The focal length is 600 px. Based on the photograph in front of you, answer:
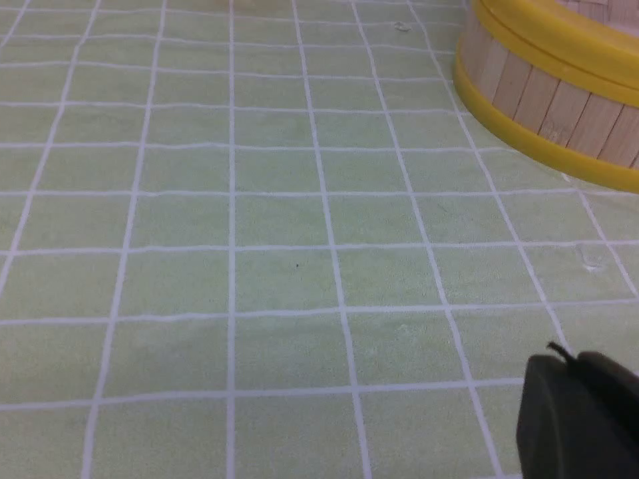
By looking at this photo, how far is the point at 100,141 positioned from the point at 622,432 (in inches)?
11.96

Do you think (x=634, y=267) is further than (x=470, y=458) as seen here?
Yes

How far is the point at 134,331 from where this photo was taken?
0.24 m

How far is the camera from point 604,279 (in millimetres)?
290

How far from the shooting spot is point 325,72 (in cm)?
40.6

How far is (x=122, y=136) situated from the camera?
33.6cm

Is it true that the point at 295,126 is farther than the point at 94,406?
Yes

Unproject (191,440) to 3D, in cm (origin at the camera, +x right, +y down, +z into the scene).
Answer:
(-4.5, 7.1, 21.4)

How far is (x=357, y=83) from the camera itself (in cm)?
39.9

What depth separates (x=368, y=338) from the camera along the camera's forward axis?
9.92 inches

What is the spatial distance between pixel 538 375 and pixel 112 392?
0.552 ft

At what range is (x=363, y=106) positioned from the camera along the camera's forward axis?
0.38 meters

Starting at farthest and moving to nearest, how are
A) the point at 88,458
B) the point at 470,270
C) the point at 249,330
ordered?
1. the point at 470,270
2. the point at 249,330
3. the point at 88,458

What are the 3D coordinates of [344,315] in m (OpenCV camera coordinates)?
(0.011, 0.033, 0.260)

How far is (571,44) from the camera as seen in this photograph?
12.28 inches

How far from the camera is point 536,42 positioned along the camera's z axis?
1.069 ft

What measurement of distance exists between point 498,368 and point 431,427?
0.04 meters

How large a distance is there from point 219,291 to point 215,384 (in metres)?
0.05

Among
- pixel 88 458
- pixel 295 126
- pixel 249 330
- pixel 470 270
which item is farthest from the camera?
pixel 295 126

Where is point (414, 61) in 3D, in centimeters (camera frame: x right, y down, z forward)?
(6.7, -12.6, 42.7)

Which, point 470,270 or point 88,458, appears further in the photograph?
point 470,270

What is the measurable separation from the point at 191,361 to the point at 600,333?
0.18 metres

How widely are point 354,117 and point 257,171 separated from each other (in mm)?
82
